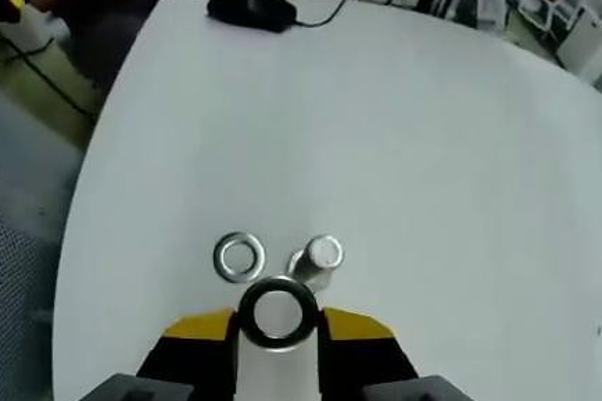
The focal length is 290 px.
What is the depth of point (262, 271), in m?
0.200
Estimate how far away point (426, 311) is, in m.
0.185
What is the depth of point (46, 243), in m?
0.205
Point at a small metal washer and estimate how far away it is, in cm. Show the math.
Location: (233, 239)
Opposite edges: (214, 257), (265, 257)
Span in the image = 265 - 214 = 51 px
Real span: about 3.6 cm
Distance = focal length * real span / span in the image = 290 * 3.6 / 51 = 20.5 cm
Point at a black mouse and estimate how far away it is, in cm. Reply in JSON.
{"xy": [239, 6], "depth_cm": 29.9}
